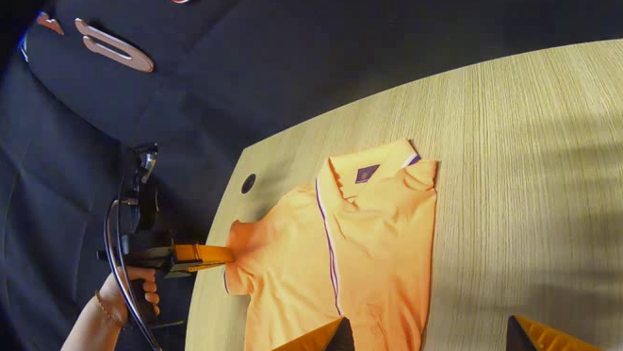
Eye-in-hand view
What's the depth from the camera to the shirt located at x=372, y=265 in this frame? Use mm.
306 mm.
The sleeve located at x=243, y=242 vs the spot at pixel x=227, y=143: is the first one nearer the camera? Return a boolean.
True
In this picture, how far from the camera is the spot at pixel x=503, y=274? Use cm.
20.5 cm.
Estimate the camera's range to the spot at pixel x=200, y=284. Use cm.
66.0 cm.
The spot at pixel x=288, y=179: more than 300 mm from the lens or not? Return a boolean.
True
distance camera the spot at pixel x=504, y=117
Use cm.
29.1 cm.
